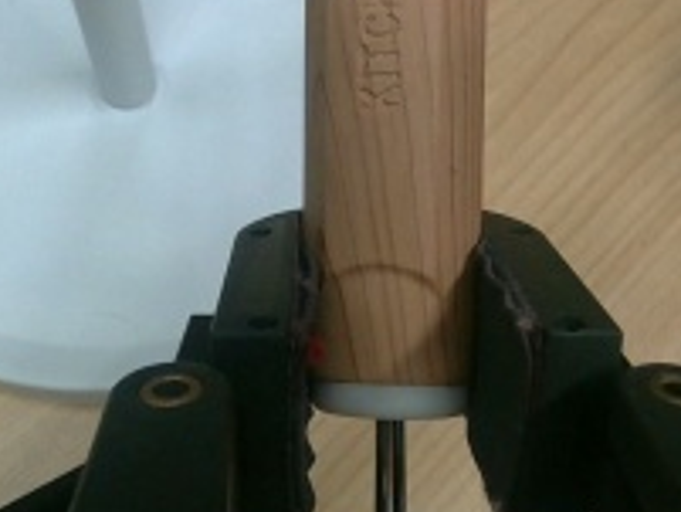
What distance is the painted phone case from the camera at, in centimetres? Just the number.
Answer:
not in view
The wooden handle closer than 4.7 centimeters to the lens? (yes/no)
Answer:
no
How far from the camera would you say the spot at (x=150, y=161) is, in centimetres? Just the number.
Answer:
22.9
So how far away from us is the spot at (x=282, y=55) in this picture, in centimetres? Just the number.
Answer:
24.9
